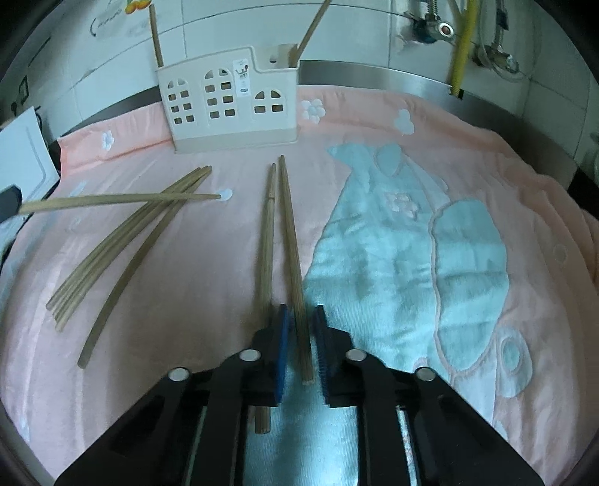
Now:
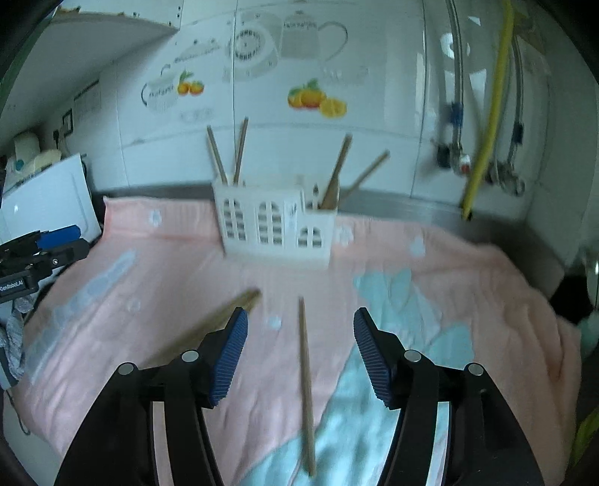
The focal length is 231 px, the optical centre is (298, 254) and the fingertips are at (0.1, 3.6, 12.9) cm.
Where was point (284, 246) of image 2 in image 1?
[239, 117]
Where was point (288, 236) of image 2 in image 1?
[241, 104]
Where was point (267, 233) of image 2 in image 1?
[217, 106]
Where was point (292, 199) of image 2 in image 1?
[242, 59]
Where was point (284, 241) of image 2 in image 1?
[238, 111]
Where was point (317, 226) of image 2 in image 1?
[276, 89]
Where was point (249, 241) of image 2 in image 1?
[199, 122]
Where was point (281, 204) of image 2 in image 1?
[229, 67]
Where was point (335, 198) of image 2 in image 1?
[295, 57]
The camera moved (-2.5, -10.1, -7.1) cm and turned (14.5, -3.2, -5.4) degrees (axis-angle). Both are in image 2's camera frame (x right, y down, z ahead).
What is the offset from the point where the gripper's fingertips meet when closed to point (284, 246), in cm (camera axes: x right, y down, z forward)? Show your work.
Match in image 1: (239, 117)
Lens distortion: too large to triangulate
Estimated depth ≈ 36.4 cm
Right of the camera = (x - centre x) * depth / focal length = (284 - 298) * 36.4 / 231 = -2.2 cm
Down from the camera = (y - centre y) * depth / focal length = (246 - 254) * 36.4 / 231 = -1.3 cm
From the fingertips = (right, down, depth) - fingertips = (-2.2, -1.3, 36.4) - (0.1, 3.6, 12.9) = (-2.3, -4.9, 23.5) cm
If I closed now, would that point be between the fingertips? no
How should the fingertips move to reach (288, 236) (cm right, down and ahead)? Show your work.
Match in image 1: (241, 104)
Lens distortion: too large to triangulate
Estimated depth ≈ 35.3 cm
Right of the camera = (x - centre x) * depth / focal length = (288 - 298) * 35.3 / 231 = -1.5 cm
Down from the camera = (y - centre y) * depth / focal length = (236 - 254) * 35.3 / 231 = -2.8 cm
From the fingertips = (right, down, depth) - fingertips = (-1.5, -2.8, 35.3) - (0.1, 3.6, 12.9) = (-1.6, -6.4, 22.4) cm
If I closed now, would that point be between the fingertips? no
